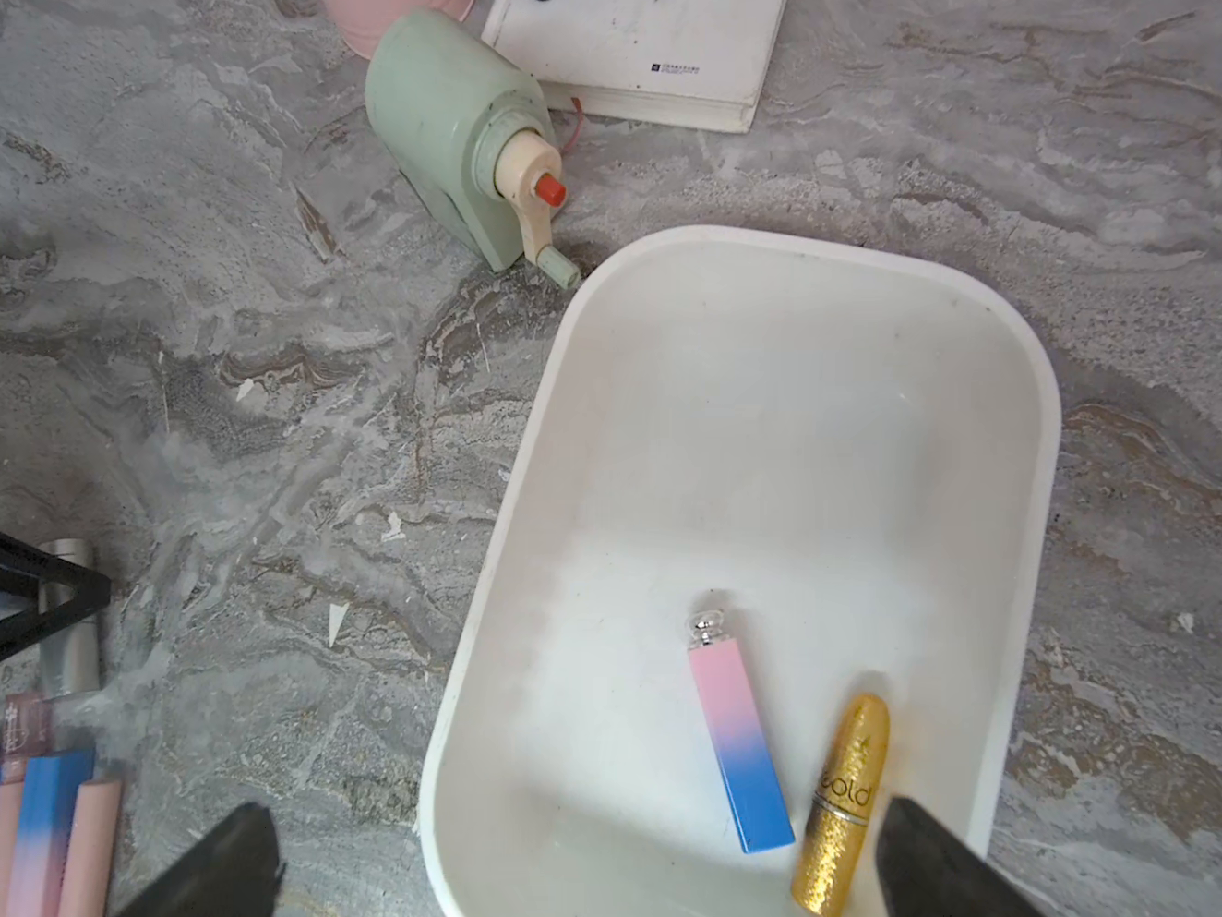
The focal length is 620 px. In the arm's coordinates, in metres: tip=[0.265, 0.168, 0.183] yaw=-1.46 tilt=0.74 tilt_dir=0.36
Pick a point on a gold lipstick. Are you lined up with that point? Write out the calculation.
Gold lipstick: pixel (844, 800)
Going straight down, the gripper lands at: (680, 726)
Error right in the picture ≈ 0.061 m
Error up in the picture ≈ -0.022 m
Picture right, in the arm's axes = (cos(yaw), sin(yaw)) = (cos(-1.46), sin(-1.46)) = (0.111, -0.994)
Picture up, in the arm's axes = (-sin(yaw), cos(yaw)) = (0.994, 0.111)
Move = error right × picture right + error up × picture up = 0.061 × (0.111, -0.994) + (-0.022) × (0.994, 0.111) = (-0.015, -0.063) m
New position = tip + move = (0.265, 0.168) + (-0.015, -0.063) = (0.250, 0.105) m
Length of the move = √((-0.015)² + (-0.063)²) = 0.065 m
Lined up (within 0.02 m)? 0.065 ≥ 0.02, so no
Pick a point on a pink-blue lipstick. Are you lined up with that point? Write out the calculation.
Pink-blue lipstick: pixel (744, 745)
Going straight down, the gripper lands at: (680, 726)
Error right in the picture ≈ 0.026 m
Error up in the picture ≈ -0.005 m
Picture right, in the arm's axes = (cos(yaw), sin(yaw)) = (cos(-1.46), sin(-1.46)) = (0.111, -0.994)
Picture up, in the arm's axes = (-sin(yaw), cos(yaw)) = (0.994, 0.111)
Move = error right × picture right + error up × picture up = 0.026 × (0.111, -0.994) + (-0.005) × (0.994, 0.111) = (-0.002, -0.026) m
New position = tip + move = (0.265, 0.168) + (-0.002, -0.026) = (0.263, 0.142) m
Length of the move = √((-0.002)² + (-0.026)²) = 0.026 m
Lined up (within 0.02 m)? 0.026 ≥ 0.02, so no
